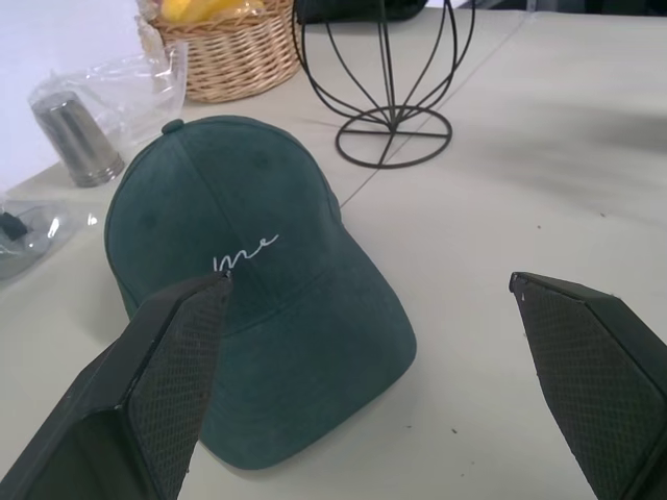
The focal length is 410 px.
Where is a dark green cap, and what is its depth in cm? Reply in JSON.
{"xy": [227, 193], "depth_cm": 20.6}
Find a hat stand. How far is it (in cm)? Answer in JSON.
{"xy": [390, 117], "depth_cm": 43.3}
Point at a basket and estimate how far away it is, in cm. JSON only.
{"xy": [244, 56], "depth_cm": 50.9}
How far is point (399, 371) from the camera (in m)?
0.220
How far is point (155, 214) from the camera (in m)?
0.207
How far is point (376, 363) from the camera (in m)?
0.218
